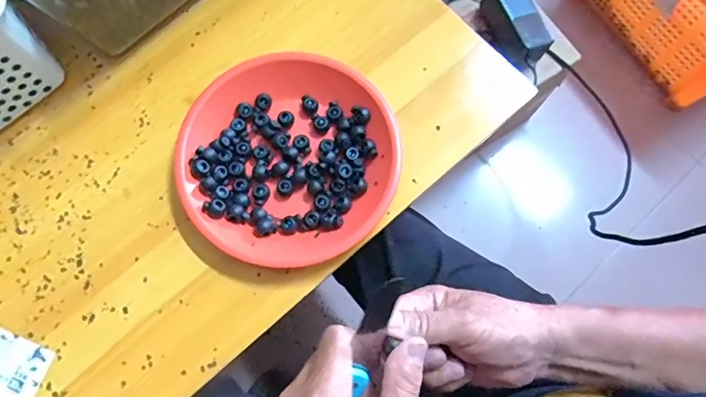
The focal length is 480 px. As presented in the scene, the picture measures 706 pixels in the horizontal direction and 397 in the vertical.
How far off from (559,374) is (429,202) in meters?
0.610

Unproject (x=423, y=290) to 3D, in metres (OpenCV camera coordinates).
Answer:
(0.052, 0.068, 0.355)

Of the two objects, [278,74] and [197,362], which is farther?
[278,74]

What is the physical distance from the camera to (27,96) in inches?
17.58

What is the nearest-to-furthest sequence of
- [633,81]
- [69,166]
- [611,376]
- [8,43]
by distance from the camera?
[611,376]
[8,43]
[69,166]
[633,81]

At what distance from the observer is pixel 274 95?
0.453 metres

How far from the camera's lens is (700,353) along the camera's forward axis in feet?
1.083

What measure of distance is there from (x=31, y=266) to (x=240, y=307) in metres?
0.193

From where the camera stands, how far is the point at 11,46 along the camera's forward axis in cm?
39.3

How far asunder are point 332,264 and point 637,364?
23.8 cm

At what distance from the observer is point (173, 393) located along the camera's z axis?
15.74 inches

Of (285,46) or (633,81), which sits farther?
(633,81)

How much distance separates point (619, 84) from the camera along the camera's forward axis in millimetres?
998

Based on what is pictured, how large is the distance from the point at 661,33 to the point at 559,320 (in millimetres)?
831

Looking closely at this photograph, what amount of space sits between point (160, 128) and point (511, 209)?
2.280ft

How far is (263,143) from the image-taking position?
446mm

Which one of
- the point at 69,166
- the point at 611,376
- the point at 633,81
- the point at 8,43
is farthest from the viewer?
the point at 633,81

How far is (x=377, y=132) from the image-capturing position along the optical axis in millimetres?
434

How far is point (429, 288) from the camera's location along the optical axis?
360 millimetres

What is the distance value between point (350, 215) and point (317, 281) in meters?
0.064

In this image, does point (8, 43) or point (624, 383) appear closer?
point (624, 383)

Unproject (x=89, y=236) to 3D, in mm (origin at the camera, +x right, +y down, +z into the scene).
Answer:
(-239, 35, 435)

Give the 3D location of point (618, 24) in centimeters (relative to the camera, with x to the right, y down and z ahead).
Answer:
(54.2, -35.6, 98.0)
